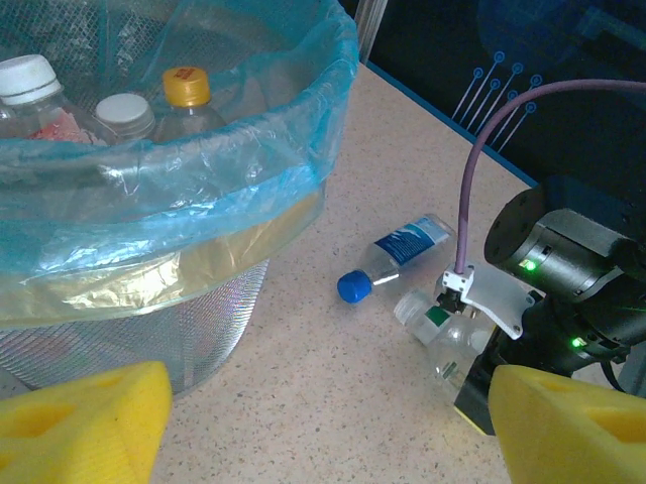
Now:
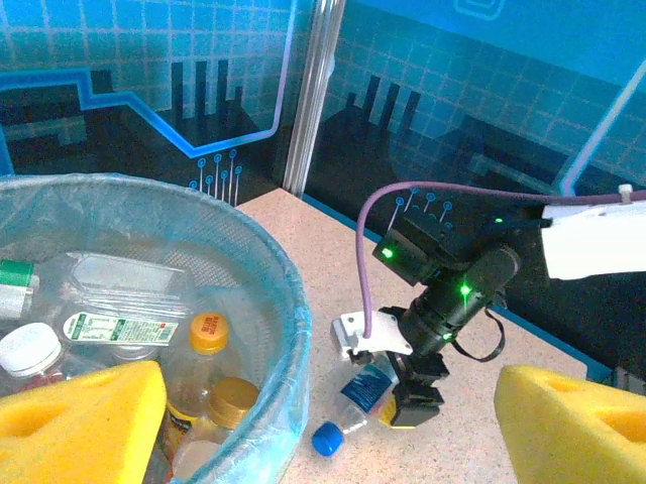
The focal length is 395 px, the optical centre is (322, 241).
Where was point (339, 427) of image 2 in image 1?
[370, 277]
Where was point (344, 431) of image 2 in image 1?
[374, 282]
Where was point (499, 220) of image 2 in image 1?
moved
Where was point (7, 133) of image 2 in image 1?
out of view
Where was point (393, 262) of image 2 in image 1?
moved
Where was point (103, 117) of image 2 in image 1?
out of view
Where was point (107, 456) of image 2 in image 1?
on the gripper
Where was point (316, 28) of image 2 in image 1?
out of view
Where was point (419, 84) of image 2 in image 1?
out of view
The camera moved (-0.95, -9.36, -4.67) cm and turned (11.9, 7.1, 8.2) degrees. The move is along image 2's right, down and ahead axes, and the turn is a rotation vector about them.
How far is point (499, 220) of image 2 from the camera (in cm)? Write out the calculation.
Same point in image 1: it moved, so can't triangulate
Estimated depth ~ 36.3 cm
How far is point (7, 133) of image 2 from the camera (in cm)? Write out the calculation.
Same point in image 1: out of view, so can't triangulate
Estimated depth ~ 42.9 cm
